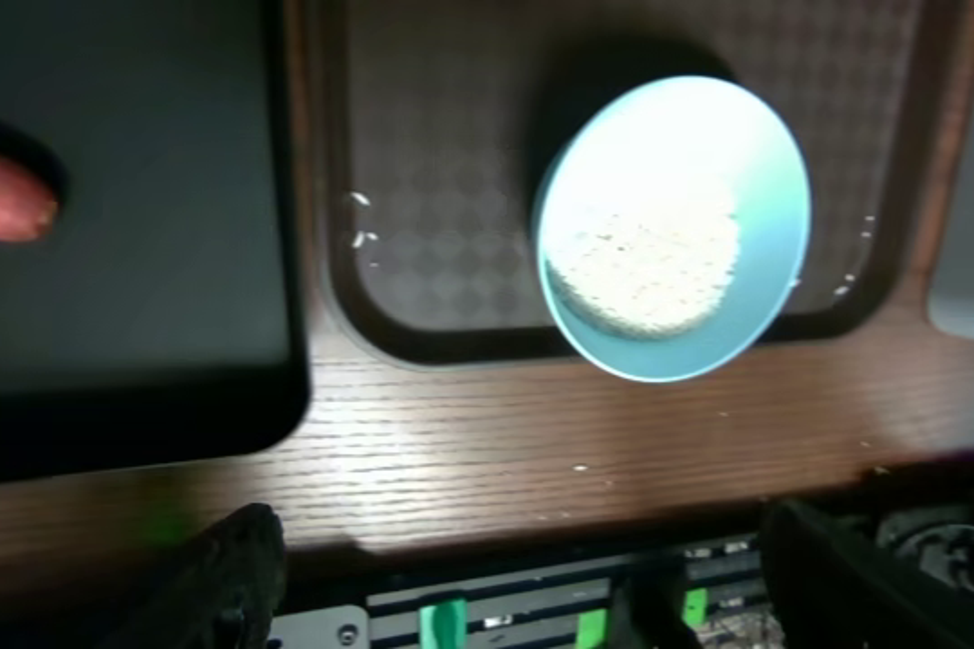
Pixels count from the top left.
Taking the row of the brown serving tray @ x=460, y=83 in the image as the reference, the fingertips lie below it.
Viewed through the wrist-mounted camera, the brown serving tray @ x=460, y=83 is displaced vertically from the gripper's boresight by 2 in up.
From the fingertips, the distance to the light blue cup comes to 8 in.
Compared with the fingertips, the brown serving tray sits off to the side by 1 in to the left.
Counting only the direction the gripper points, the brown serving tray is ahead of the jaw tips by 7 in.
